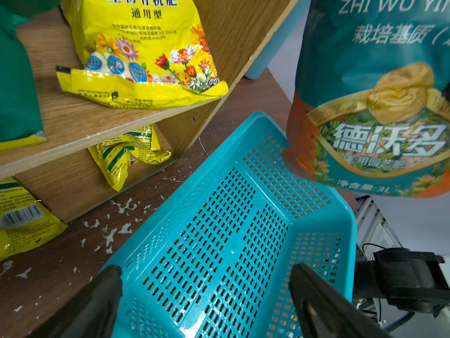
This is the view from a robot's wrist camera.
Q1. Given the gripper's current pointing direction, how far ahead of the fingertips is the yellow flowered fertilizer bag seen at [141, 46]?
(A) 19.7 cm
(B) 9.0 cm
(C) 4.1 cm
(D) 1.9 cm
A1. (B) 9.0 cm

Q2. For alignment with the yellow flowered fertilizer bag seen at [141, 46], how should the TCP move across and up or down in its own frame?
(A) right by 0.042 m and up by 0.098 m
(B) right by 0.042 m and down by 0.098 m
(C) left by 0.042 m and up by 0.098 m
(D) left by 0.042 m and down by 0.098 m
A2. (C) left by 0.042 m and up by 0.098 m

